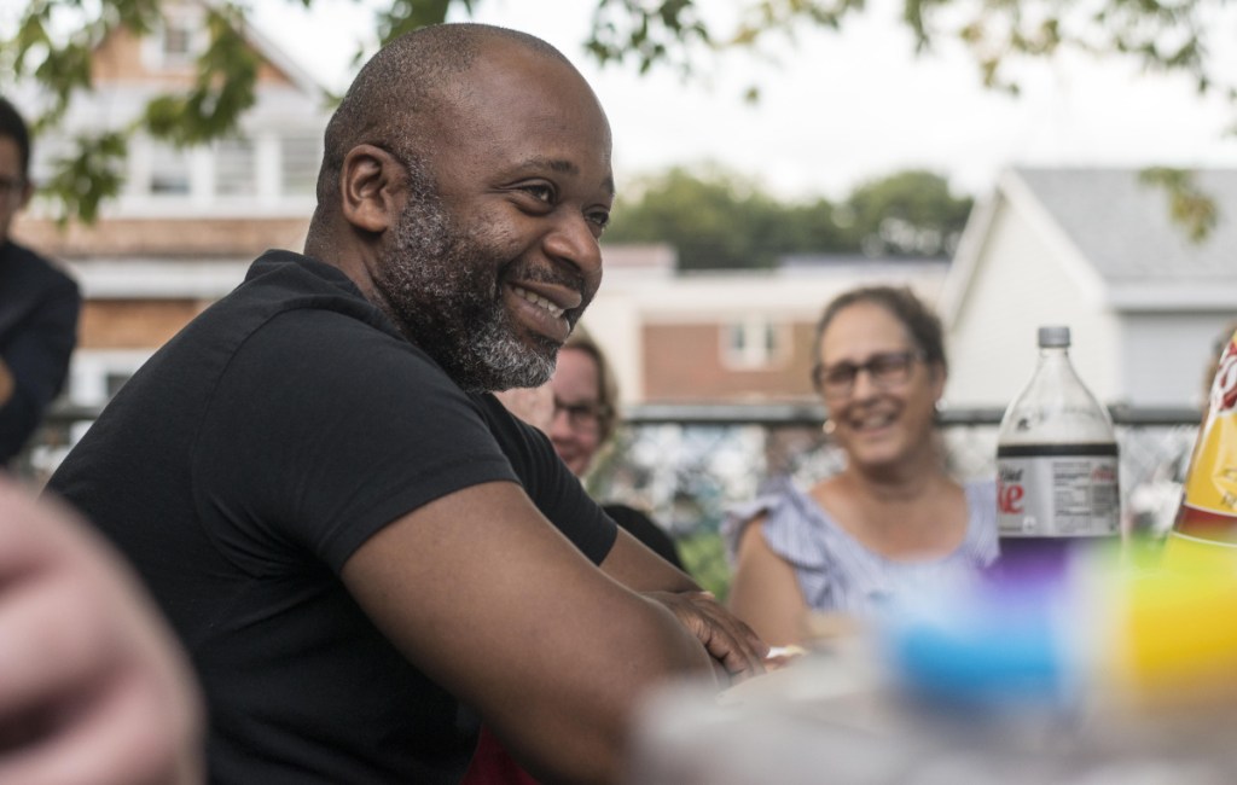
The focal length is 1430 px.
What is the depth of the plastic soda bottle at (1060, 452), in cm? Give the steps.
Endpoints: (1053, 325), (1060, 571)
Physical size: about 35.6 cm
Apparent size = sqrt((1060 - 1053)^2 + (571 - 325)^2) = 246 px
Distance = focal length * physical size / apparent size = 1430 * 35.6 / 246 = 206.9 cm
